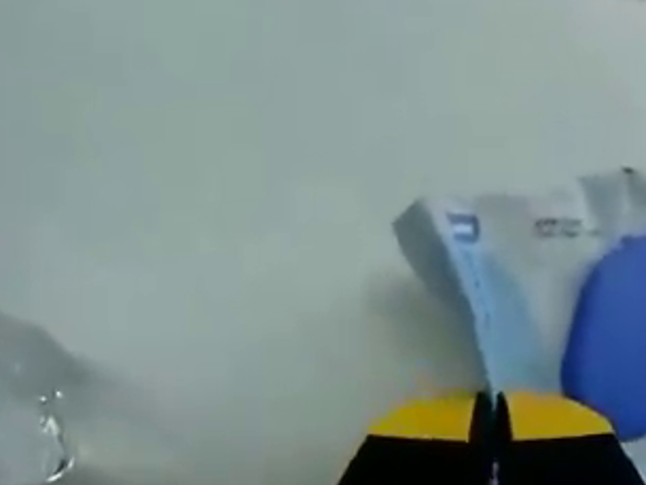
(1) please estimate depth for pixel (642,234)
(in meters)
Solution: 0.128
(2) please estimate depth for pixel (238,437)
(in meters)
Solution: 0.142
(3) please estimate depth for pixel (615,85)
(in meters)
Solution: 0.187
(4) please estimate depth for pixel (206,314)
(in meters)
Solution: 0.158
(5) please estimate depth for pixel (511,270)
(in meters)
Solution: 0.124
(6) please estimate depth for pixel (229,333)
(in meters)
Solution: 0.155
